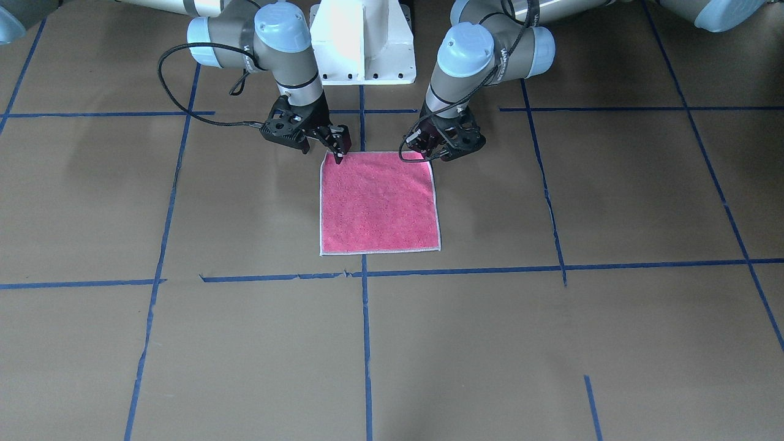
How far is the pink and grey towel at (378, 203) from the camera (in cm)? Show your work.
Endpoints: (320, 203), (437, 203)
Physical span ≈ 24.9 cm
Span in the image = 437 - 320 = 117 px
Focal length ≈ 420 px
Distance from the camera = focal length * physical span / span in the image = 420 * 24.9 / 117 = 89.4 cm
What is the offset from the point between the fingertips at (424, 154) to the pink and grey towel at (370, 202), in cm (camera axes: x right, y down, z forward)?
-11.7, 10.8, -3.4
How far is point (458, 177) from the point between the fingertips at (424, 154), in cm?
9.1
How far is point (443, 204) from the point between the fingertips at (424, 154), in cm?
12.0
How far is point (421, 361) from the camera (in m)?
0.77
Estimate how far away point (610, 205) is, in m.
0.92
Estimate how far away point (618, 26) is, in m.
1.15
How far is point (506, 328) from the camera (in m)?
0.80
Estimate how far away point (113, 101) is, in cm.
97.4
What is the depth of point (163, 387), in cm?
73.8
